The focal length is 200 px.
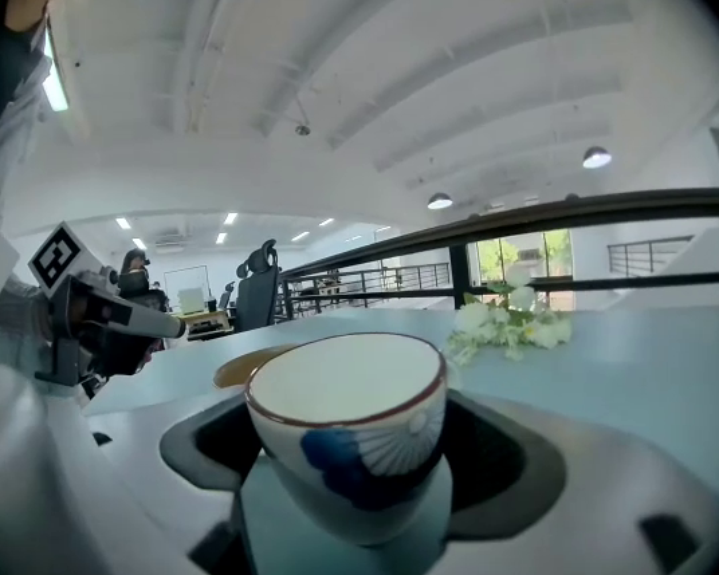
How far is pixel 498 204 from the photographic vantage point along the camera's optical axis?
16.602 feet

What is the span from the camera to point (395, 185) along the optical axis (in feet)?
17.123

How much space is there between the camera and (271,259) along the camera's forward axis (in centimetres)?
106.0

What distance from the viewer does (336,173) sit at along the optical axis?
3925 millimetres

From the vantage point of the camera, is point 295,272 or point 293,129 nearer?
point 295,272

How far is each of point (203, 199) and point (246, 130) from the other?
141.9 centimetres

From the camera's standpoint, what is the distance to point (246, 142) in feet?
8.639

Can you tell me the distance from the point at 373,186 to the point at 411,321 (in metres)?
4.892

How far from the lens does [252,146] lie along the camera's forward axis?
2.716m

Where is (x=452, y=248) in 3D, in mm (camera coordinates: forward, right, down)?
(670, 324, -136)

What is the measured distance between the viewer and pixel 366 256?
3.027 ft

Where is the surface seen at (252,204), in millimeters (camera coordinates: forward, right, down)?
(2787, -1631, -1295)

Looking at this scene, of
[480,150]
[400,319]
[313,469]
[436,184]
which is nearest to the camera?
[313,469]

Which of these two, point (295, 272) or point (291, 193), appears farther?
point (291, 193)

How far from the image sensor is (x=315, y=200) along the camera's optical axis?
361.1 cm

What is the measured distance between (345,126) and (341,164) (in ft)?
2.841

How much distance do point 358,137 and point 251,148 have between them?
81.00 inches
